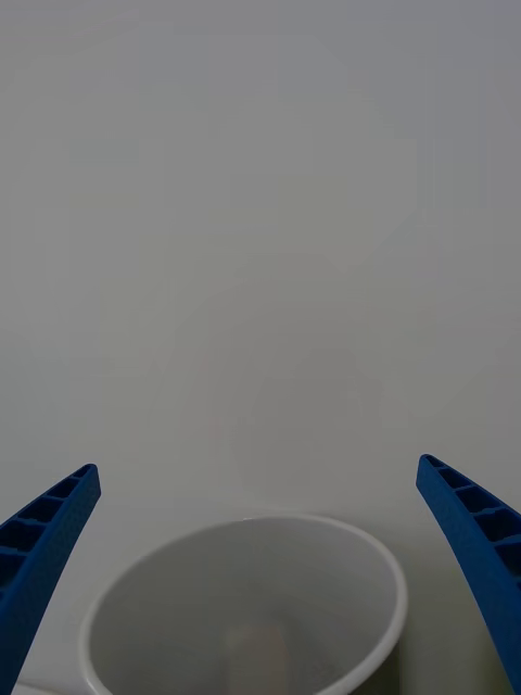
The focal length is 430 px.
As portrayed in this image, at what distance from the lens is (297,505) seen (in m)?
0.366

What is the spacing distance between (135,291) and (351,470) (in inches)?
9.76

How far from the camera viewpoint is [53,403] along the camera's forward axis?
1.463 feet

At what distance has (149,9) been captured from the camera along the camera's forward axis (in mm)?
350

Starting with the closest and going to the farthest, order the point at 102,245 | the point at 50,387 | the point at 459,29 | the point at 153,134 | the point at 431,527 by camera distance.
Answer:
1. the point at 459,29
2. the point at 431,527
3. the point at 153,134
4. the point at 102,245
5. the point at 50,387

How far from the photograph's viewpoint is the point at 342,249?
32.3 centimetres

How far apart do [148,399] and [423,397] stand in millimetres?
245

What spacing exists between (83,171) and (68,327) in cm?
15.0

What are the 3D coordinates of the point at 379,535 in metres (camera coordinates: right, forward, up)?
(0.098, 0.343, -0.152)

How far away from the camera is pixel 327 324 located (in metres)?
0.335

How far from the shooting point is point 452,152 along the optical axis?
285 millimetres

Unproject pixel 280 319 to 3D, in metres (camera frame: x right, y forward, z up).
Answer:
(0.018, 0.349, 0.023)

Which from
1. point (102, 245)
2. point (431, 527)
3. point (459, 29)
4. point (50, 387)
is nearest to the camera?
point (459, 29)

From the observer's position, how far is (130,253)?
1.283ft

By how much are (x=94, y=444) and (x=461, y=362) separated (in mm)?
351

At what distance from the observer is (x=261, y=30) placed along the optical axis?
1.050 ft

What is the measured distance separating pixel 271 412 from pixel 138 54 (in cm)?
32.5

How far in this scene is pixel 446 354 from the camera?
1.004ft

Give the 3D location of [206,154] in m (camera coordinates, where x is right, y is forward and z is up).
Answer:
(-0.043, 0.350, 0.160)

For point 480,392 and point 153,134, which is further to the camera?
point 153,134

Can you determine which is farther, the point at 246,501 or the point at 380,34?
the point at 246,501

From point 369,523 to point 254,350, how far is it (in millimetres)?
170
